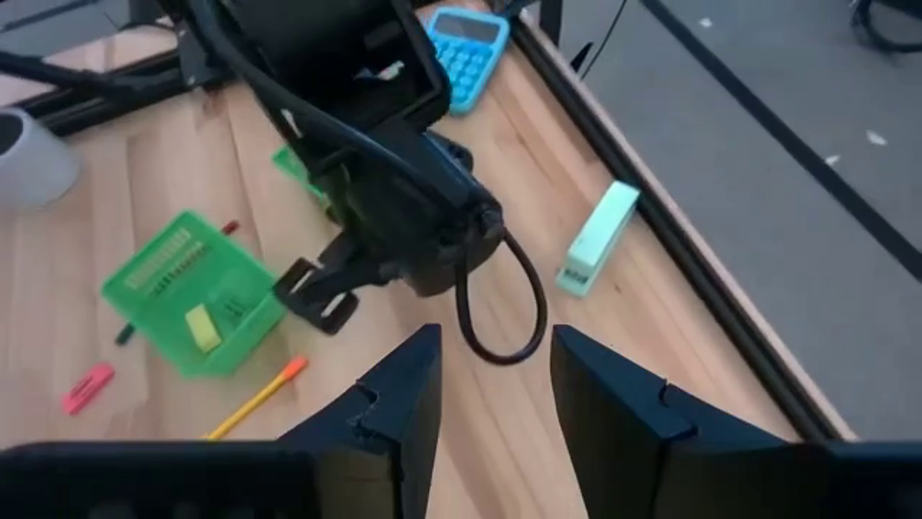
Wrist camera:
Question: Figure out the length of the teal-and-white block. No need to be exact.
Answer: 12 centimetres

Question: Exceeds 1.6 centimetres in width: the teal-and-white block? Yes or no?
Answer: Yes

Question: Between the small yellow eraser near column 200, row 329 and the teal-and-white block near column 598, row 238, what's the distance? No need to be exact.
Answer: 40 centimetres

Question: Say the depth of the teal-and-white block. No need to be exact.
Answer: 43 centimetres

